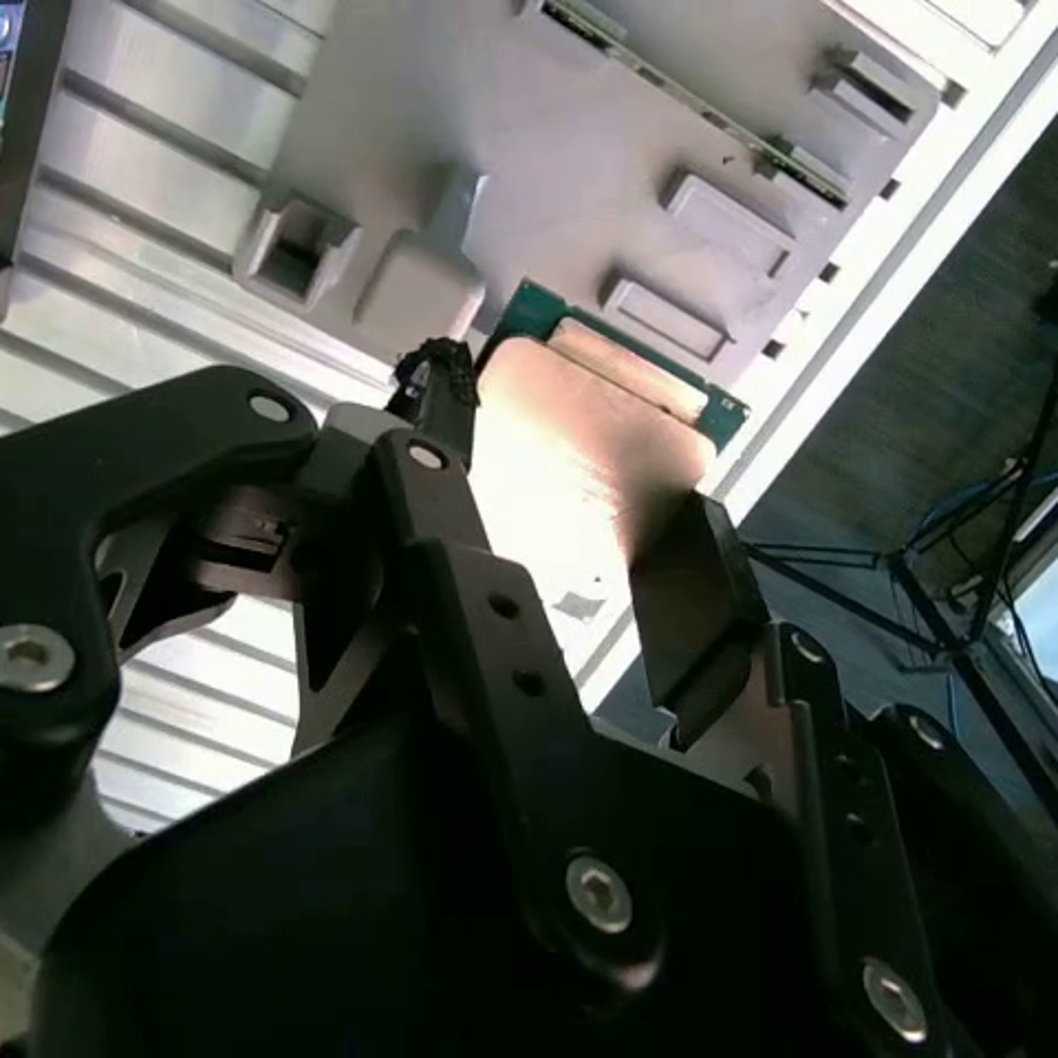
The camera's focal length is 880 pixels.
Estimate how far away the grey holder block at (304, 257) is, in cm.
31.9
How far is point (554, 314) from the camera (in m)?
0.14
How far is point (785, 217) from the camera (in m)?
0.35
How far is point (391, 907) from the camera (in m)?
0.06
